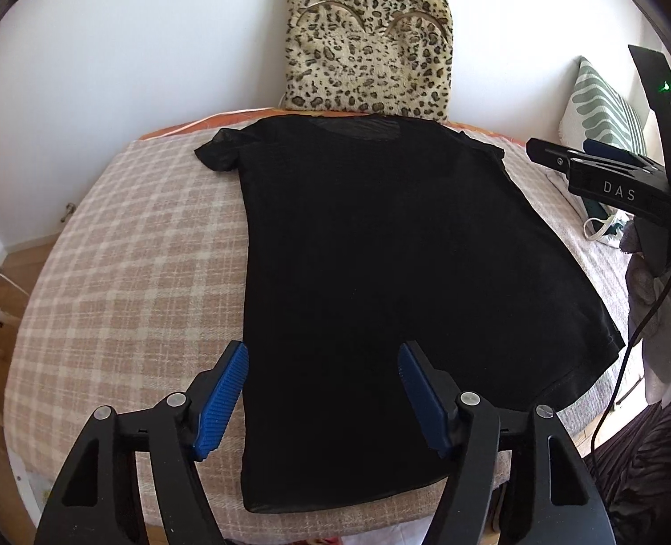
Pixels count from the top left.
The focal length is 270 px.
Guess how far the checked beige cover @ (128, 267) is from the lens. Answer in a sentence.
By my estimate, the checked beige cover @ (128, 267) is 0.250 m from the camera.

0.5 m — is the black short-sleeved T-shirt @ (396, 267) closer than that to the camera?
Yes

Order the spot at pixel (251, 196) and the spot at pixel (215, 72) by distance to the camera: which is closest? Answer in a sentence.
In the comparison between the spot at pixel (251, 196) and the spot at pixel (215, 72), the closer to the camera is the spot at pixel (251, 196).

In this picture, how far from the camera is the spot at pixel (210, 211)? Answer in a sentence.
In this image, the depth of the spot at pixel (210, 211) is roughly 0.308 m.

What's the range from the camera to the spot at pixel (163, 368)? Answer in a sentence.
The image puts the spot at pixel (163, 368) at a depth of 0.184 m.

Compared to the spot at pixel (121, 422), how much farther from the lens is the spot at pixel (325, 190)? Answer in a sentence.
The depth offset of the spot at pixel (325, 190) relative to the spot at pixel (121, 422) is 0.258 m.

